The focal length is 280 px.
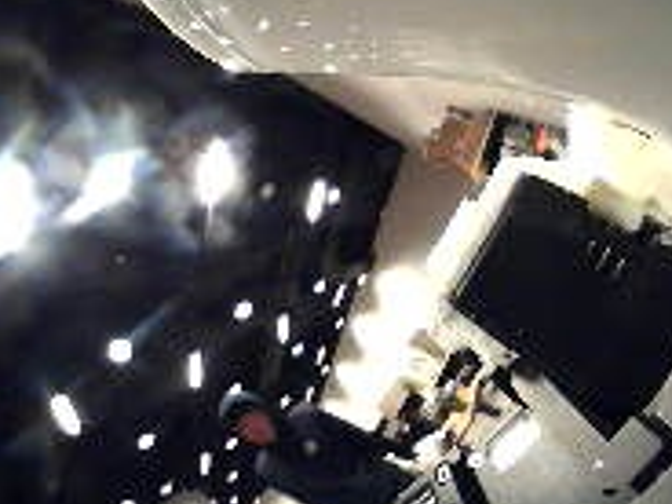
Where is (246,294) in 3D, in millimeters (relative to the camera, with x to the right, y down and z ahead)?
(-1412, 657, 4320)

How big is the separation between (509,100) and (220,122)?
9.813 ft

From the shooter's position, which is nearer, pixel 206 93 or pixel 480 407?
pixel 480 407

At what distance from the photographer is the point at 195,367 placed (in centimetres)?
375.0

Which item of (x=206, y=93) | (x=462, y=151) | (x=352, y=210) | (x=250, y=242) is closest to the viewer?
(x=462, y=151)

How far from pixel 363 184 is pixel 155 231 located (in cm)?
387.3

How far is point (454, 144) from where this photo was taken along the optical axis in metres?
1.87

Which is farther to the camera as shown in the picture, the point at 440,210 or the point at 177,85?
the point at 440,210

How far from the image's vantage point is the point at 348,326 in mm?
6964

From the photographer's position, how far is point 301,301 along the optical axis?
5.44 metres

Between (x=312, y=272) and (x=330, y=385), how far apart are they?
3.71 meters

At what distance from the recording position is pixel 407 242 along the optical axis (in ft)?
20.20

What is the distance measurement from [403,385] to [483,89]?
594.2 cm

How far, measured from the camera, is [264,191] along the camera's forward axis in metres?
3.88

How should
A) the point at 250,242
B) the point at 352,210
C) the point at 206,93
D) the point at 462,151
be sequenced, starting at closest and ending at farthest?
the point at 462,151 → the point at 206,93 → the point at 250,242 → the point at 352,210

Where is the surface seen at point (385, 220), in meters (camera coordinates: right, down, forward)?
(1.183, -0.755, 6.621)

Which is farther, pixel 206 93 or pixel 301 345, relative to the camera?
pixel 301 345

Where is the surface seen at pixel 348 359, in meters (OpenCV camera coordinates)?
(0.257, 2.762, 6.873)

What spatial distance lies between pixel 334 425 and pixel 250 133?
3331 mm

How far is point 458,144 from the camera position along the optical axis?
1.84 m

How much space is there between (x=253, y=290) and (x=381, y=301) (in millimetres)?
3163

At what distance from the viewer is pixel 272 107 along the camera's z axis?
132.90 inches

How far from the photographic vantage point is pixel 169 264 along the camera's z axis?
317.9cm
